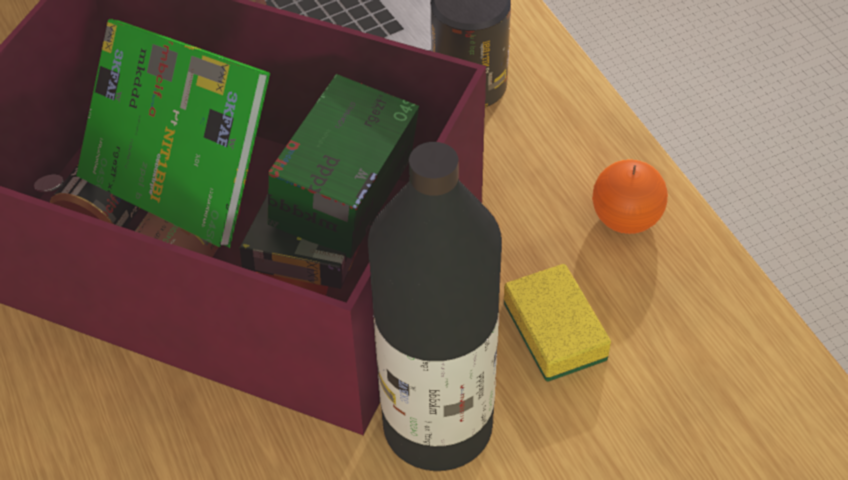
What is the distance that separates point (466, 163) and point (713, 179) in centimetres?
99.4

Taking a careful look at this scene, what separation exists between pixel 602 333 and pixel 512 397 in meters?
0.089

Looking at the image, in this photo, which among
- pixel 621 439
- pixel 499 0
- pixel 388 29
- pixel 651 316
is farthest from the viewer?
pixel 388 29

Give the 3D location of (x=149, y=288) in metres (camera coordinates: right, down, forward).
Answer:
(-0.208, 0.037, 0.982)

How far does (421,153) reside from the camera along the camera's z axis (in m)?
0.790

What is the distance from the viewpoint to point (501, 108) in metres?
1.245

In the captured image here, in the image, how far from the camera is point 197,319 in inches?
38.91

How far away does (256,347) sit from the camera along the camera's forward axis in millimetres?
984

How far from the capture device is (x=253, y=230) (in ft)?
3.410

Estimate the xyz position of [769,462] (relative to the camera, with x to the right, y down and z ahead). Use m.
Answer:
(0.268, 0.172, 1.002)

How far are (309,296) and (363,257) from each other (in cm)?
23.5

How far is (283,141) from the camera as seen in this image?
3.977ft

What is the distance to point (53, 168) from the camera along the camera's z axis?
1.185m

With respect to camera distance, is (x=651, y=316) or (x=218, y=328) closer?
(x=218, y=328)

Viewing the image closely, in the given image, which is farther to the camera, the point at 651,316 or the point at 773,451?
the point at 651,316

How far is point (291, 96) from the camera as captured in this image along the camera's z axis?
1157mm

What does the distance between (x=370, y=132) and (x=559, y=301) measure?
21.0 centimetres

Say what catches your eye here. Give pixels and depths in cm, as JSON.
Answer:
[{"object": "book", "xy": [172, 129], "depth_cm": 101.5}, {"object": "box", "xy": [341, 165], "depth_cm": 100.0}]
